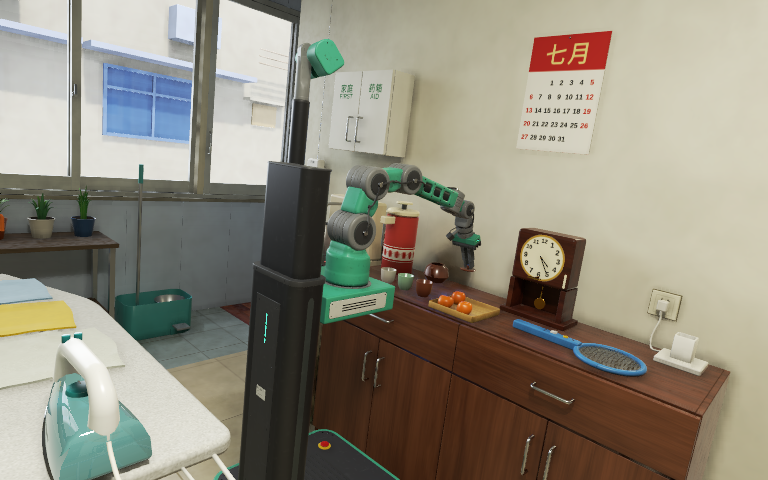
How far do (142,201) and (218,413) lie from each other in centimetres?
166.2

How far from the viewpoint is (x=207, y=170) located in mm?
3535

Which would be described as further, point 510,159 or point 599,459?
point 510,159

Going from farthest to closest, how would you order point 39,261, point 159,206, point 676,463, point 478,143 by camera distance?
point 159,206, point 39,261, point 478,143, point 676,463

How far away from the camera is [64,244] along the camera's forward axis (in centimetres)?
263.5

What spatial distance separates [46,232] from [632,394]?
9.913 feet

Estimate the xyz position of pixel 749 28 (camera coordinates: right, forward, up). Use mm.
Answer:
(1105, 1421, 639)

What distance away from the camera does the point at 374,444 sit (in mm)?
1953

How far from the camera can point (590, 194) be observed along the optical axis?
1.765 m

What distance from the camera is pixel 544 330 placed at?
5.132 feet

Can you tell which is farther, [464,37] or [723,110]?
[464,37]

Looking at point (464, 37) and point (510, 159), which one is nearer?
point (510, 159)

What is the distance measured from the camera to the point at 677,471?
1.191 meters

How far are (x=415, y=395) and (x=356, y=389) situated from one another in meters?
0.334

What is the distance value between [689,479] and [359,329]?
47.32 inches

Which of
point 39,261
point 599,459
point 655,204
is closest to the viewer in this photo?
point 599,459

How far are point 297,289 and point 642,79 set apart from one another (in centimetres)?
137.2

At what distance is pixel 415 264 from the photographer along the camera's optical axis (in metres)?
2.370

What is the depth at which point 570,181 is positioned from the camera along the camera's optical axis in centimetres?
181.4

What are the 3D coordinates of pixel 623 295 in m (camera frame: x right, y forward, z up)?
(0.866, 1.701, -0.201)

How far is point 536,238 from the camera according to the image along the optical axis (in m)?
1.732

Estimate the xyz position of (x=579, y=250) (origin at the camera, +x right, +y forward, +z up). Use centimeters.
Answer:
(69.6, 167.5, -3.7)

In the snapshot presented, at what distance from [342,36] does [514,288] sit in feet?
5.750
